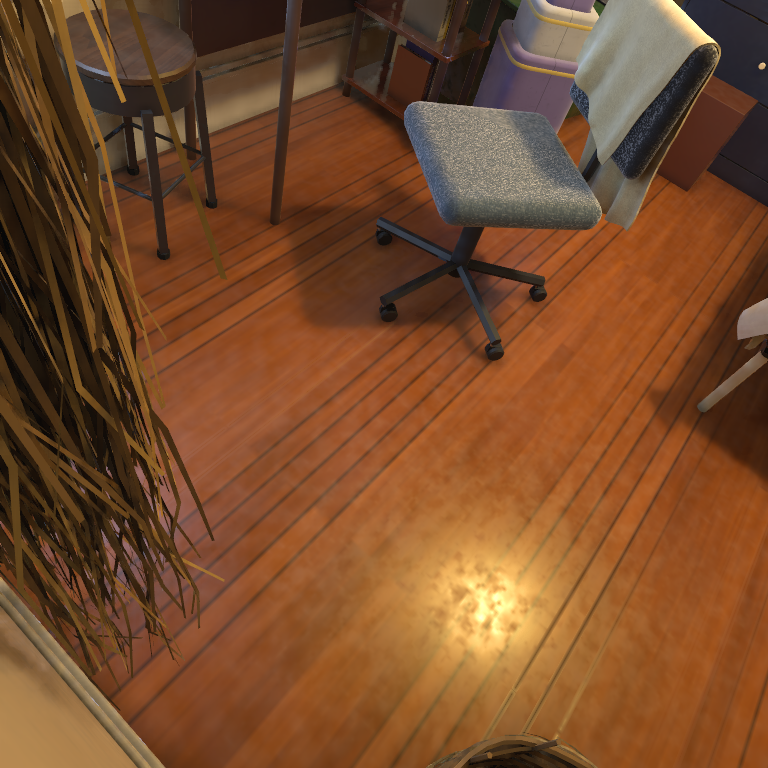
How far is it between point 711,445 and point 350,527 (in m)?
1.117

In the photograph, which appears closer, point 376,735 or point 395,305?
point 376,735

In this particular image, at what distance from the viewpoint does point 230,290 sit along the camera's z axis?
1.668m

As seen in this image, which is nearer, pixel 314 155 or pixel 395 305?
pixel 395 305

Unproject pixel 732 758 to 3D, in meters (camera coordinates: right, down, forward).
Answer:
(0.728, 0.782, 1.234)

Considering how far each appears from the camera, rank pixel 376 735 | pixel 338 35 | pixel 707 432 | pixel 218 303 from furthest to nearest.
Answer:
pixel 338 35 → pixel 707 432 → pixel 218 303 → pixel 376 735

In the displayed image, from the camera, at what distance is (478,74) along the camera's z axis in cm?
236.4

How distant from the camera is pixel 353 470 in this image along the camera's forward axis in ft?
4.679

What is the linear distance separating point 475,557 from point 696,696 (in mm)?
555

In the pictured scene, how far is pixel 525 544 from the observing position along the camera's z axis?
1.413m

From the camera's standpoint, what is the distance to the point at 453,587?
1.313 m

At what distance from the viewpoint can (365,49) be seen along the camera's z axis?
7.986ft

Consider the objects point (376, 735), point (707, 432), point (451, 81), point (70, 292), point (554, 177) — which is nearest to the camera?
point (70, 292)

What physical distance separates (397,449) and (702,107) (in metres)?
1.964

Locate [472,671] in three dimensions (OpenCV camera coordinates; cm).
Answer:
(18.3, 59.3, 121.9)

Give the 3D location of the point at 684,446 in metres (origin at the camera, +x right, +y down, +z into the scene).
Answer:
(0.868, 0.181, 1.706)

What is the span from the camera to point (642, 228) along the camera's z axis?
2.317 m

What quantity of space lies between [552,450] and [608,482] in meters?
0.167

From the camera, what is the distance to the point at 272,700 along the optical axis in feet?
3.642

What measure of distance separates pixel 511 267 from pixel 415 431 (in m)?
0.782

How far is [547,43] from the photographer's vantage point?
5.820ft

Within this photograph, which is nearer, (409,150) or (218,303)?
(218,303)

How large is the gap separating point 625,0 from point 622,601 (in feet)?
4.563
